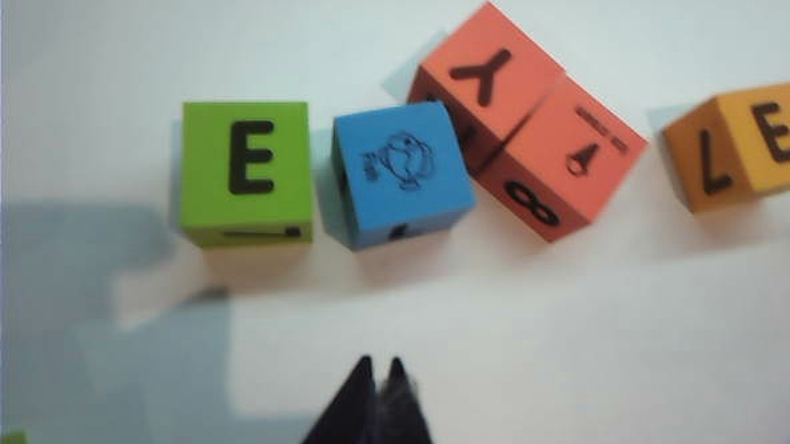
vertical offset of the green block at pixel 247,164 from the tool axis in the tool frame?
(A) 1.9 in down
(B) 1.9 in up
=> A
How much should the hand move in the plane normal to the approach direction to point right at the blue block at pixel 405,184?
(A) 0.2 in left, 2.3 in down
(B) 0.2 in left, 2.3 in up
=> A
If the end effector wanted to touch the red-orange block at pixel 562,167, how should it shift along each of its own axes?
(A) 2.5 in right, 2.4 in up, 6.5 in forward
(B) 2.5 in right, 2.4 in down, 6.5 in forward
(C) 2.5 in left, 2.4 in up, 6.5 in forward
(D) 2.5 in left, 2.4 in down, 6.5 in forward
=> B
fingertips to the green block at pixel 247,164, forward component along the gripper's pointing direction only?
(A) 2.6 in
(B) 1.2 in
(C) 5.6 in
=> C
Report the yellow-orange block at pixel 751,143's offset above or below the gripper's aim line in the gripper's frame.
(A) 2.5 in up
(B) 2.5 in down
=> B
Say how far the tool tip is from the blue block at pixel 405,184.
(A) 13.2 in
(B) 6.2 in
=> B
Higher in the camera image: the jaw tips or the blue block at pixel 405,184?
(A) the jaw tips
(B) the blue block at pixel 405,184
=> B
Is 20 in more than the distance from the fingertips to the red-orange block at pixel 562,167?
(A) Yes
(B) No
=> A
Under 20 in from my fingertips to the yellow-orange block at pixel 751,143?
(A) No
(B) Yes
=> B
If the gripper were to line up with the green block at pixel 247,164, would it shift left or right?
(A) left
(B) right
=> A
